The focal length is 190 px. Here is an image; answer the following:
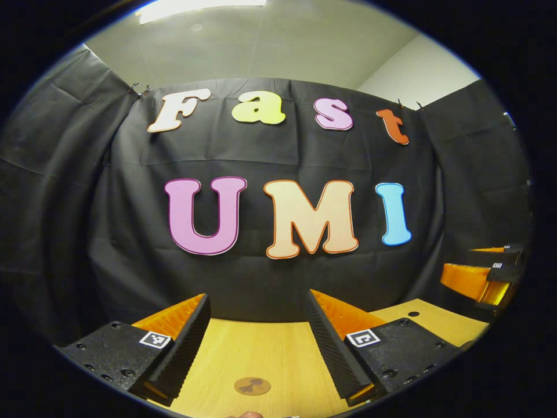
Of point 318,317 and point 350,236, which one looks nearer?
point 318,317

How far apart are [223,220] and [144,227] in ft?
1.068

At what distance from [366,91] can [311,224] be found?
1.925 m

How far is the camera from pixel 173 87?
2.437 feet

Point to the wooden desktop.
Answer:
(247, 354)

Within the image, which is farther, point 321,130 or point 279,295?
point 321,130

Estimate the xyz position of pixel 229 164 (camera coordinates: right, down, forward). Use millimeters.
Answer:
(-180, -192, 657)

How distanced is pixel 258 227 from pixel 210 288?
1.015 ft

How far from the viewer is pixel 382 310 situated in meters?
0.582

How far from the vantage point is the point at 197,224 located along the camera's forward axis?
604 mm

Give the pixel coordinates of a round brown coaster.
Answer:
[252,385]

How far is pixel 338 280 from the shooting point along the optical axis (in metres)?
0.619

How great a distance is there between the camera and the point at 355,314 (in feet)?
0.325

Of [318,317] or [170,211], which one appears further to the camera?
[170,211]

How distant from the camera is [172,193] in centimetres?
60.0

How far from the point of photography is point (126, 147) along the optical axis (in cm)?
59.1

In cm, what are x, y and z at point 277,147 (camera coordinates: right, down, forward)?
(-0.1, -27.9, 70.1)

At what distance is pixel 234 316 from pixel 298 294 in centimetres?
26.5

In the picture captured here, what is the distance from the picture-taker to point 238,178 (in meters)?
0.630
